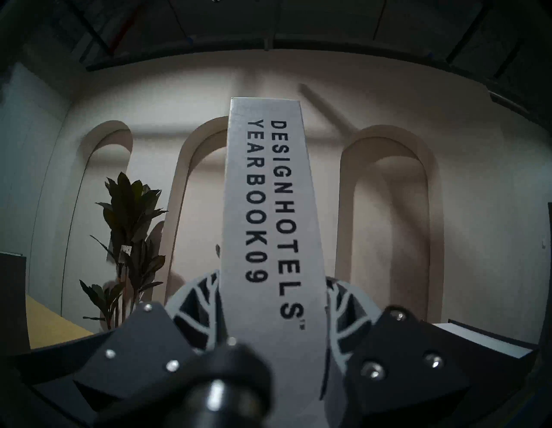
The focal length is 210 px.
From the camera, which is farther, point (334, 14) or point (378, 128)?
point (334, 14)

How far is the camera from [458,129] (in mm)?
1505

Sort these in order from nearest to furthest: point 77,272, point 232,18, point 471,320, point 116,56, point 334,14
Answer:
1. point 471,320
2. point 77,272
3. point 116,56
4. point 334,14
5. point 232,18

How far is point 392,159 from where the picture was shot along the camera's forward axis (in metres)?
1.704

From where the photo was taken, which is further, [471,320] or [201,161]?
[201,161]

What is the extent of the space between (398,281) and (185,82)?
2.527 meters

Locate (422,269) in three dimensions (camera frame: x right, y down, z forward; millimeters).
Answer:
(1157, 417, 1501)

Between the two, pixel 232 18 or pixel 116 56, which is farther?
pixel 232 18

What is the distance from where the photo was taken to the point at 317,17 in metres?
2.849

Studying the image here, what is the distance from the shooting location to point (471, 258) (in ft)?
4.243

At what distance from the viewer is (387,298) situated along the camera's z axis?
1491 mm

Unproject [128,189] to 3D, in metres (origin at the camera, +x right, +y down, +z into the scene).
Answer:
(-0.965, -0.171, 1.320)

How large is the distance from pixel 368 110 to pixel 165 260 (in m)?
2.038

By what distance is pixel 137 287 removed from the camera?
4.632 feet

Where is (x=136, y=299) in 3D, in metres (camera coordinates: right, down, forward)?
(-1.018, 0.627, 1.447)

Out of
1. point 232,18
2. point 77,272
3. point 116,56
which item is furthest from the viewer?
point 232,18

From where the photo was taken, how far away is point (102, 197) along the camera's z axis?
1879 mm

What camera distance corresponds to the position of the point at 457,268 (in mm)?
1294

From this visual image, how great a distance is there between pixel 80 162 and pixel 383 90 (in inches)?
119.63

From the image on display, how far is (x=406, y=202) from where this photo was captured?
162.1 centimetres

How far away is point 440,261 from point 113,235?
2313 millimetres

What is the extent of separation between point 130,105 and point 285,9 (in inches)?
112.05

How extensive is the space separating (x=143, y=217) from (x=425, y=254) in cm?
213.5
